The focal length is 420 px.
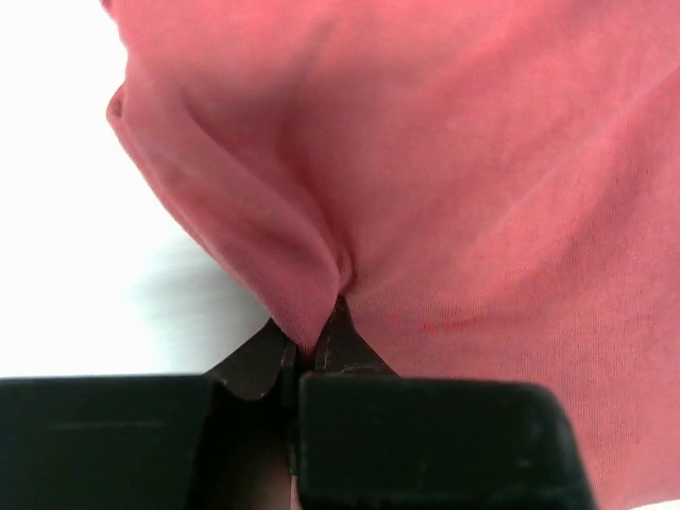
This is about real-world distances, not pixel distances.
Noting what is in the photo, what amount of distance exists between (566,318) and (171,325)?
14.1 cm

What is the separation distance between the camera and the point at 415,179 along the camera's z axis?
127mm

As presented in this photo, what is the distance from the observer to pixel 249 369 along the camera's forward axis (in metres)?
0.083

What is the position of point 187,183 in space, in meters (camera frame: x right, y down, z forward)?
(-0.042, -0.022, 0.120)

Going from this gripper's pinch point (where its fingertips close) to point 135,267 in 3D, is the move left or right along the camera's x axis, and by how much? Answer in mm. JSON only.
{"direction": "left", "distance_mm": 64}

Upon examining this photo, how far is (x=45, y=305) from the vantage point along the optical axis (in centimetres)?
14.8

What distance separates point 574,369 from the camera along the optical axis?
14.7cm

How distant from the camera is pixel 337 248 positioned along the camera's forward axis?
0.129 m

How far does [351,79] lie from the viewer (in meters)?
0.123

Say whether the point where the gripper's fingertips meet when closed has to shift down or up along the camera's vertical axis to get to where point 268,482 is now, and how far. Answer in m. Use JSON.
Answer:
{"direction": "down", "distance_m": 0.020}

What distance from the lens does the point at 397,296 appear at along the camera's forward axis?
0.433ft

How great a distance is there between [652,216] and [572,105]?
0.152 feet

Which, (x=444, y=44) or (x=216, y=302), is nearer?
(x=444, y=44)

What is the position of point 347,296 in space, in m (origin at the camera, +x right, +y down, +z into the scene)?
(0.005, 0.012, 0.132)

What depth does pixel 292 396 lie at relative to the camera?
84 millimetres

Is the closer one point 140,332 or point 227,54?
point 227,54

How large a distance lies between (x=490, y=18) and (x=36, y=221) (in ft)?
0.518

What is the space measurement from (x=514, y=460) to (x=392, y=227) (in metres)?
0.101

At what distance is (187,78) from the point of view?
119 millimetres

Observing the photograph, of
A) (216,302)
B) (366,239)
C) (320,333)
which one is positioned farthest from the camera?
(216,302)

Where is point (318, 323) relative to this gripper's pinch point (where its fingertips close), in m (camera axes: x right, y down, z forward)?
(0.002, 0.000, -0.038)

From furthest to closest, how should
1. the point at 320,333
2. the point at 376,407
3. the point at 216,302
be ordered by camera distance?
the point at 216,302 > the point at 320,333 > the point at 376,407

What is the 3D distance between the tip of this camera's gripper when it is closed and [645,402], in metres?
0.128

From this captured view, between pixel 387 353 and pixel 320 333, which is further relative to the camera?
pixel 387 353

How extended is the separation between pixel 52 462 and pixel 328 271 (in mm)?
95

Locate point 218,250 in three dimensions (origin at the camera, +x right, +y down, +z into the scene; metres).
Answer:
(-0.033, -0.003, 0.119)

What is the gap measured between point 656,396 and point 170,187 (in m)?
0.185
